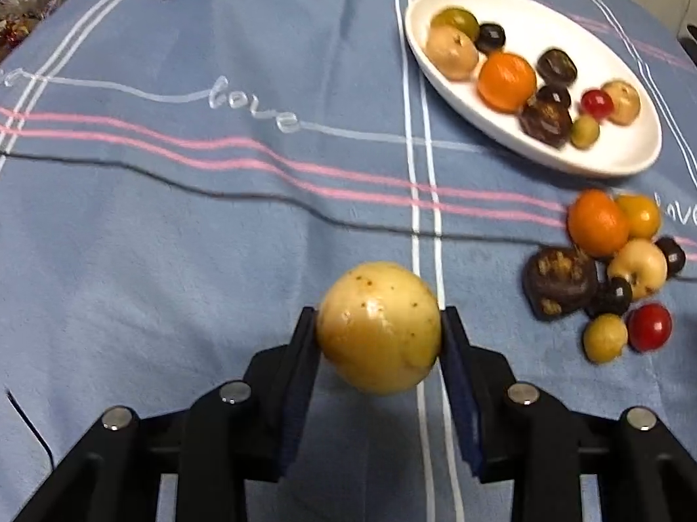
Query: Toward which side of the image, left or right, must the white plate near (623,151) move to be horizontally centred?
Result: left
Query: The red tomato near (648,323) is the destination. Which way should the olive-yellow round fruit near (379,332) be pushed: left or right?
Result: right
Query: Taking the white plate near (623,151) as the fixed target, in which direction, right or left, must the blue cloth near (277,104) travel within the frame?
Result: right
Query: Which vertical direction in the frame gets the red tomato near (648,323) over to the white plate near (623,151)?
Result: up
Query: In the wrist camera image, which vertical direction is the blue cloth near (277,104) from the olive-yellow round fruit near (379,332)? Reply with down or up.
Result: up
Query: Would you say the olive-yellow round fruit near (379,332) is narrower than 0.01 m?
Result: nope
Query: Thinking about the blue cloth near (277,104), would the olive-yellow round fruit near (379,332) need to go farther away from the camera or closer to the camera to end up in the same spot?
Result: farther
